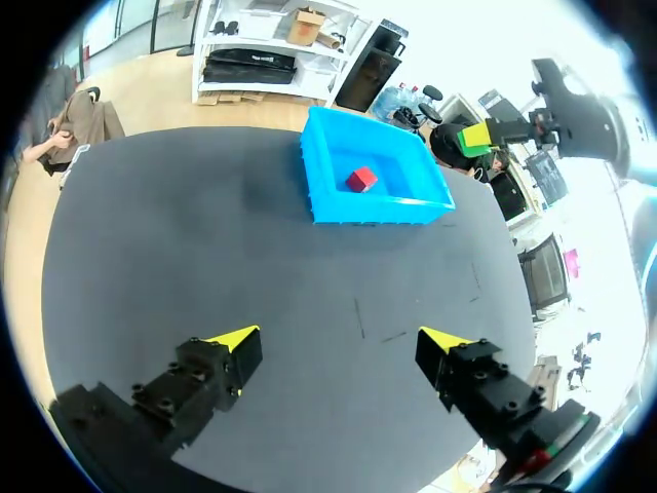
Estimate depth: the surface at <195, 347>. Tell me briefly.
Its depth is about 6.8 centimeters.
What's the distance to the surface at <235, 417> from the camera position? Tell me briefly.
Depth: 15.0 centimeters.
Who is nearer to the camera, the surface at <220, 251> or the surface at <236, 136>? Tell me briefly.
Pretty sure it's the surface at <220, 251>.
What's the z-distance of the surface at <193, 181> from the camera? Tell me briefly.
22.4 centimeters from the camera.
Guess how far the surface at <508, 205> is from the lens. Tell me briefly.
The depth is 181.7 centimeters.
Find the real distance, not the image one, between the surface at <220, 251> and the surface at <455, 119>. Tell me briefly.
~295.0 centimeters
